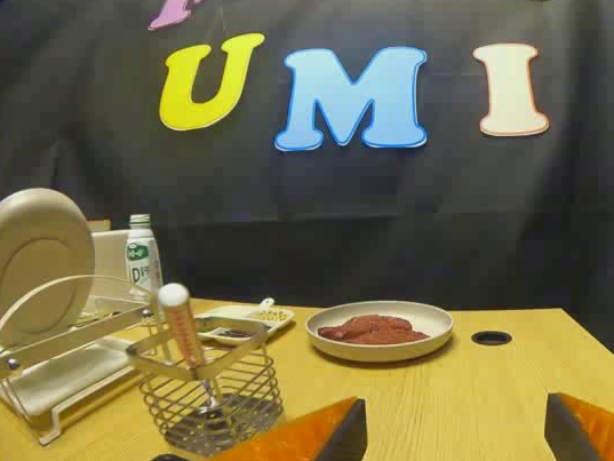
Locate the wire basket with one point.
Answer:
[212,395]

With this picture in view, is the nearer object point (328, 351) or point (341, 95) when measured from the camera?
point (328, 351)

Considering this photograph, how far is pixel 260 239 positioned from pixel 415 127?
45.5cm

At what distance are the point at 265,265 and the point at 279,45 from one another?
25.46 inches

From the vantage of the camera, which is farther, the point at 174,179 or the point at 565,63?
the point at 174,179

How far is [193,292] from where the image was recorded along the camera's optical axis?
36.39 inches

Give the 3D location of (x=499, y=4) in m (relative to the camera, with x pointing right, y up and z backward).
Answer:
(0.432, 0.739, -0.758)

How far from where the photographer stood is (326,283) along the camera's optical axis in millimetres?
829

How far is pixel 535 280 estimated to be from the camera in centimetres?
68.8

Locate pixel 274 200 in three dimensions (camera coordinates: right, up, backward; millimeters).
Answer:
(-77, 77, -871)

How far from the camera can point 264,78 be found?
2.956 ft

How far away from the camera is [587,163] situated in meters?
0.655

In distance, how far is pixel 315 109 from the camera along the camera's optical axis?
2.815 ft

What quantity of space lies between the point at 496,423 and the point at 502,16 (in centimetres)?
104.8

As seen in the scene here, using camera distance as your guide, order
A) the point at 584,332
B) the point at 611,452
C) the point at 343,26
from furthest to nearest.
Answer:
1. the point at 343,26
2. the point at 584,332
3. the point at 611,452

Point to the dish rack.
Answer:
[52, 360]

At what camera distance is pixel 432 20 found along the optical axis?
2.634 ft

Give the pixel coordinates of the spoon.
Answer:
(183, 326)

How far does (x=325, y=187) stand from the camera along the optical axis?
84.1 centimetres

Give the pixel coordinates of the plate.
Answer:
[30,263]

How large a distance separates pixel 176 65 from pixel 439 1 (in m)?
0.770
